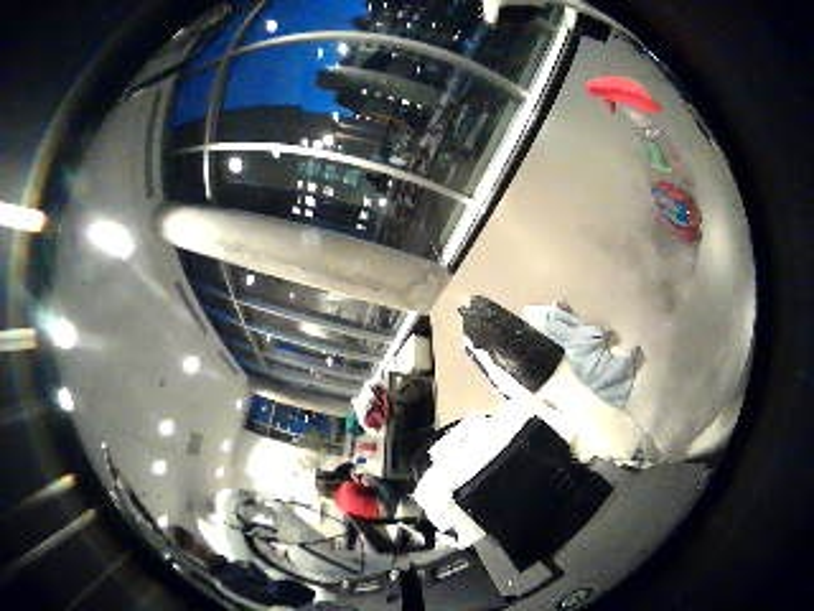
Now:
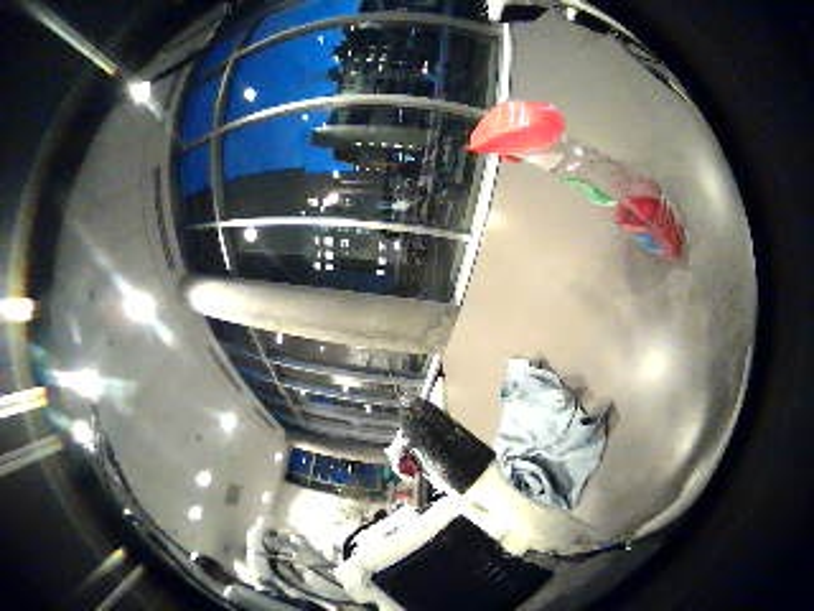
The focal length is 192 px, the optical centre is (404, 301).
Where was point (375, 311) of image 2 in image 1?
[360, 257]
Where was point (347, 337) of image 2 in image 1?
[326, 279]
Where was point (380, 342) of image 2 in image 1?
[361, 289]
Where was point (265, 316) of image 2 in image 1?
[241, 250]
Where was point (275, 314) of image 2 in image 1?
[253, 248]
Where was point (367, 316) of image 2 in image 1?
[351, 261]
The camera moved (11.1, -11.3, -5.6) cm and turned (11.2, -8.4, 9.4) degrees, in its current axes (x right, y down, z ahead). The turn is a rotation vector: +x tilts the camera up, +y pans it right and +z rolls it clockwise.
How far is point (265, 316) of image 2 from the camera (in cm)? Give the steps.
In image 1: (241, 250)
Lens distortion: too large to triangulate
Depth by eye ~ 185.4 cm
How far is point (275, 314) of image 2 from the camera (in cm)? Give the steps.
In image 1: (253, 248)
Lens distortion: too large to triangulate
Depth by eye ~ 184.6 cm
